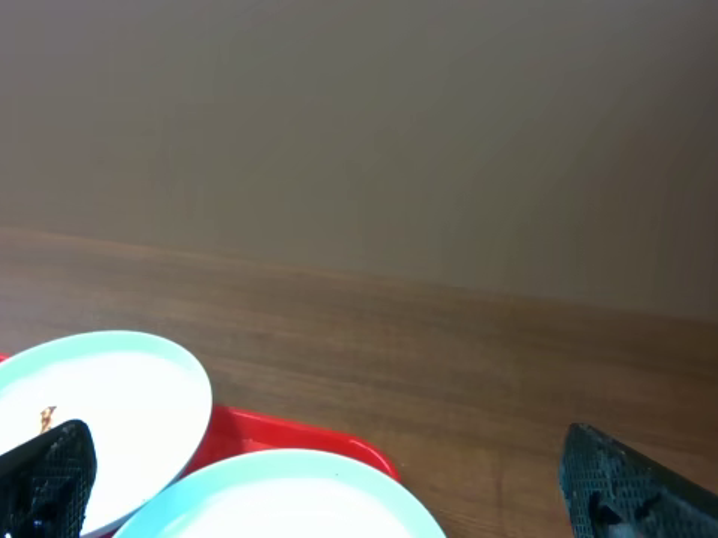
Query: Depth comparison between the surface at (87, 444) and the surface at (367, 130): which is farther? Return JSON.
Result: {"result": "surface at (367, 130)"}
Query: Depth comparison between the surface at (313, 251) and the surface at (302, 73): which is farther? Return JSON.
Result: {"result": "surface at (313, 251)"}
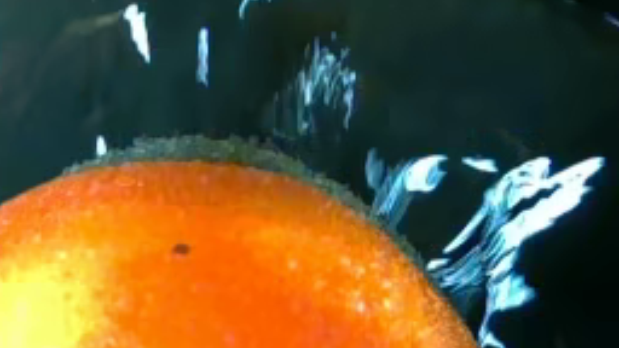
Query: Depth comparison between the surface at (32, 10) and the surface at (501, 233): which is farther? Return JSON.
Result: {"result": "surface at (501, 233)"}
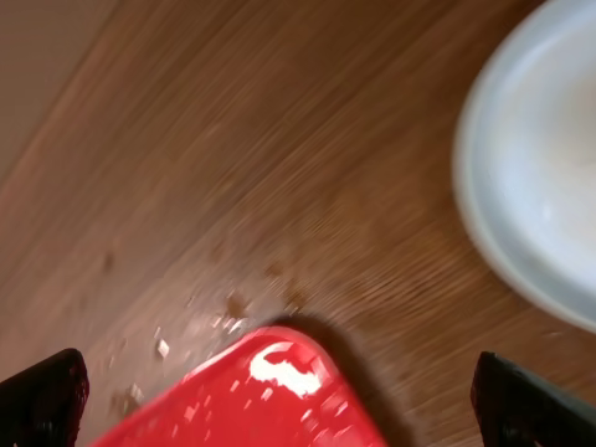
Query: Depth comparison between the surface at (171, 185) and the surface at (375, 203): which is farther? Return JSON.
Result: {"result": "surface at (171, 185)"}
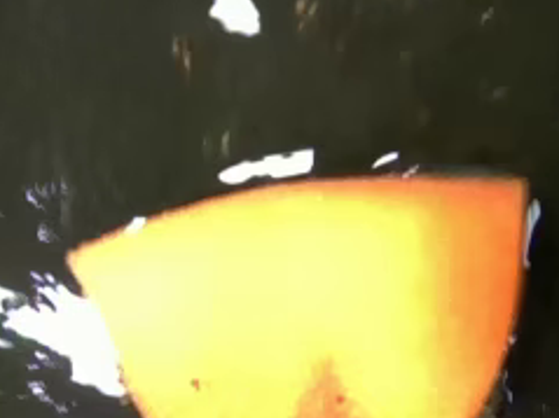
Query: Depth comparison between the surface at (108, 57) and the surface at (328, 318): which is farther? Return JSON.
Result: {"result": "surface at (108, 57)"}
